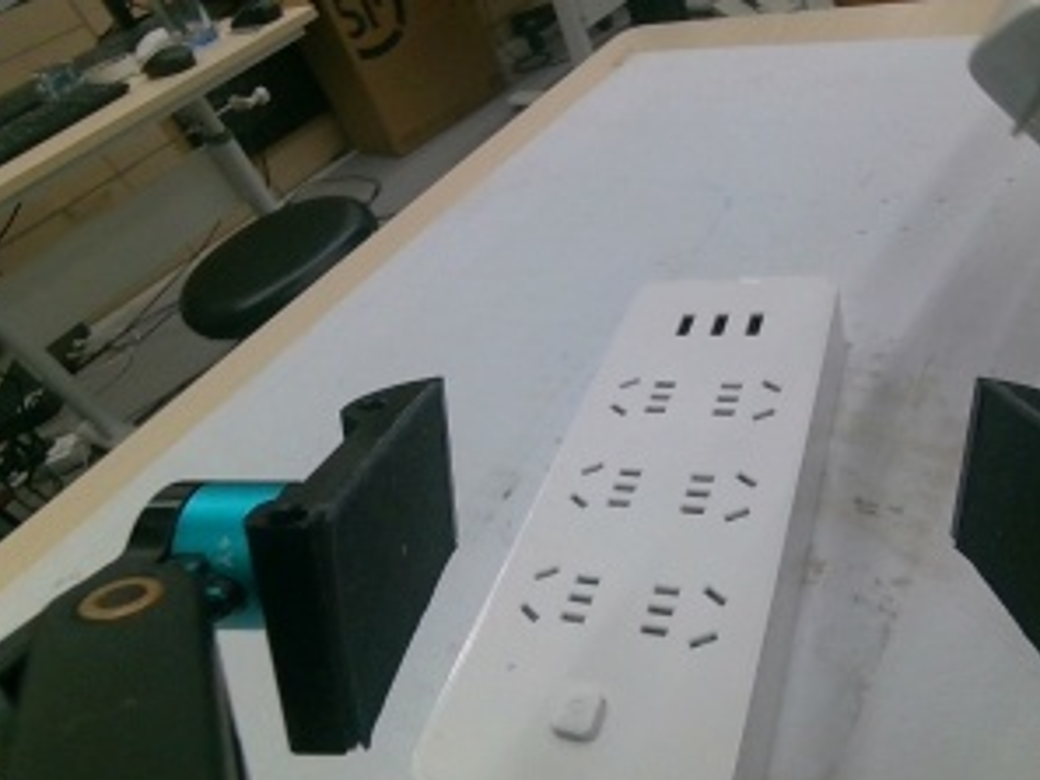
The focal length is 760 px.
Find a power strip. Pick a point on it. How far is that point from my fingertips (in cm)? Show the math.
Where the fingertips would meet: at (702, 470), depth ≈ 11.4 cm
Power strip: at (604, 718), depth ≈ 19.6 cm
Forward = object depth - fingertip depth = 19.6 - 11.4 = 8.2 cm
Right of the fingertips ≈ -1.8 cm
Down from the fingertips ≈ 7.0 cm
Distance = √(forward² + right² + down²) = √(8.2² + (-1.8)² + 7.0²) = 10.9 cm
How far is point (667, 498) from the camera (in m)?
0.243
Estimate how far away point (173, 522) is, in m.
0.082
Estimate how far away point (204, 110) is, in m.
1.601
